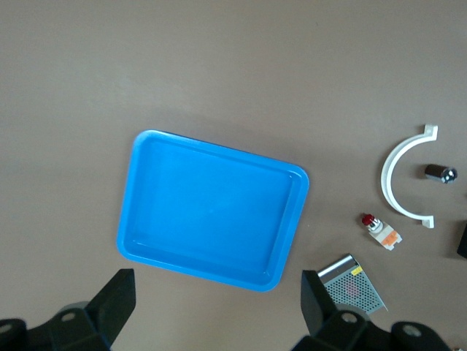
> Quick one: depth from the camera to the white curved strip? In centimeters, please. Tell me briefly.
About 51.7 centimeters from the camera.
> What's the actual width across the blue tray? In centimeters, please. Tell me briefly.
roughly 33.3 centimeters
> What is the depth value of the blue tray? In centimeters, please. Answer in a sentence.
The blue tray sits about 57.1 centimeters away.
